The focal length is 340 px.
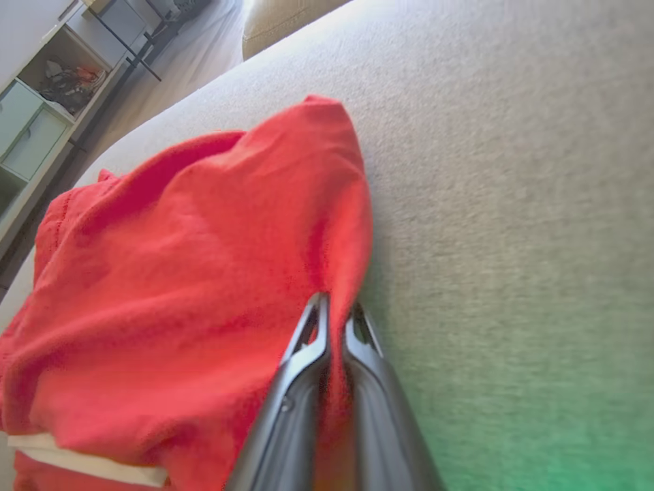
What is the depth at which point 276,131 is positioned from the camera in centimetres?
11.1

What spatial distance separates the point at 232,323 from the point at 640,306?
0.10 meters

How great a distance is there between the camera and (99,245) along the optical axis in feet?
0.42

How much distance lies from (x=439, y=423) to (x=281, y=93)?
0.724 feet

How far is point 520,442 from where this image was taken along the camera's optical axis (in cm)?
7.4

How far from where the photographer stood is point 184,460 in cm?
8.6

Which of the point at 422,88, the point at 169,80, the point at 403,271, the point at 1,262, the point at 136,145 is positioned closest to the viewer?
the point at 403,271

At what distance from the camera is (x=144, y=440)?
0.278ft

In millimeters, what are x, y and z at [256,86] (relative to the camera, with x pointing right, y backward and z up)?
(-54, -269, 122)

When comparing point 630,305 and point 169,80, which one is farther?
point 169,80

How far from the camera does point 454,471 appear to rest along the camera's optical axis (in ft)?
0.26

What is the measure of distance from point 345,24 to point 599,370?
252mm

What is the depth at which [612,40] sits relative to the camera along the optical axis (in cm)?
11.5

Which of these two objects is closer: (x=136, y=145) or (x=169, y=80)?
(x=136, y=145)

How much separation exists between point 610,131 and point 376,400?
105 mm

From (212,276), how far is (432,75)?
12.9 centimetres

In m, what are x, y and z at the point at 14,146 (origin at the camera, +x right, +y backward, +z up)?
(-1.590, -1.710, 0.503)

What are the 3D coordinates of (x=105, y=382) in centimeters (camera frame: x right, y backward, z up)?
(-7.0, -10.2, -4.3)

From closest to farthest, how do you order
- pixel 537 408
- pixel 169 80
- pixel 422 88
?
pixel 537 408 → pixel 422 88 → pixel 169 80

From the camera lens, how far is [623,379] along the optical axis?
0.07 m

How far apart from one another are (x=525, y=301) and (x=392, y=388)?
0.158 feet

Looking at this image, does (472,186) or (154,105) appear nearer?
(472,186)

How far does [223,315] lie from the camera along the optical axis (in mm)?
100
